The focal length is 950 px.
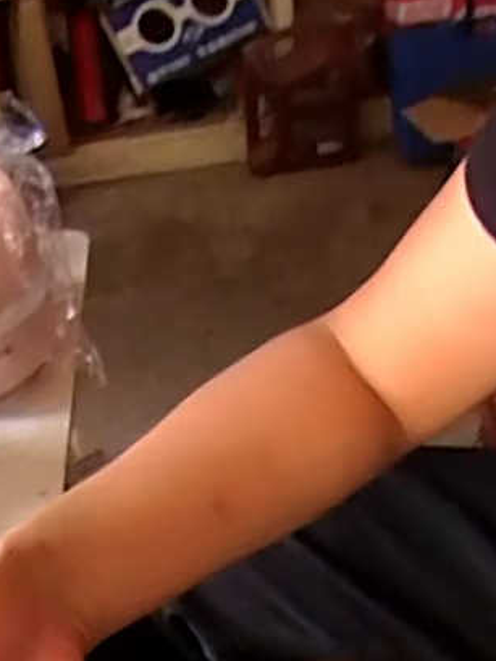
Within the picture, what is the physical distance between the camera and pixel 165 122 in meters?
2.102

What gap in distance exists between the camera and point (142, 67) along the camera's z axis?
6.623ft

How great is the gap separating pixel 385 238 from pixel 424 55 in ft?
1.340

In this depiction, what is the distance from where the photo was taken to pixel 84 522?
380mm

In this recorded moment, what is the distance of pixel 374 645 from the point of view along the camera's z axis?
21.94 inches

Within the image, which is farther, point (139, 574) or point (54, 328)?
point (54, 328)

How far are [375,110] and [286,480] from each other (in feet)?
5.611

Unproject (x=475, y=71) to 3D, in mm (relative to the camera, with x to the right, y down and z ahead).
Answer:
(456, -521, 2003)

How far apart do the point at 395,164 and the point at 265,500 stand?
5.530 ft

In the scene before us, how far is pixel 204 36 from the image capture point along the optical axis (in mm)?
2072

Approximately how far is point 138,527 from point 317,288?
139.3 centimetres

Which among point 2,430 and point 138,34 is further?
point 138,34

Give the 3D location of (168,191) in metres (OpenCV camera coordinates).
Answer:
(-0.166, -0.287, 1.980)

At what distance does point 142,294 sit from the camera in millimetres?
1621

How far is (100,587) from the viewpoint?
1.204ft

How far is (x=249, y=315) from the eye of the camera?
1.679 meters

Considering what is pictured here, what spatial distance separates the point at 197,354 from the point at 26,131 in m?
0.768

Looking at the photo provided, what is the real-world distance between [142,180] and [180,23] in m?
0.347

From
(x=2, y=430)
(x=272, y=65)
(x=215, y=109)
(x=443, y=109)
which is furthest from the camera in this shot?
(x=215, y=109)

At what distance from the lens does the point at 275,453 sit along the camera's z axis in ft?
1.407

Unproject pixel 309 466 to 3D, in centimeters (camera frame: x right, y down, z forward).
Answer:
(2.8, 6.2, 43.4)

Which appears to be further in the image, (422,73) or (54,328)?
(422,73)

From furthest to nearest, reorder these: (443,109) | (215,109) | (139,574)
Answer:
(215,109), (443,109), (139,574)
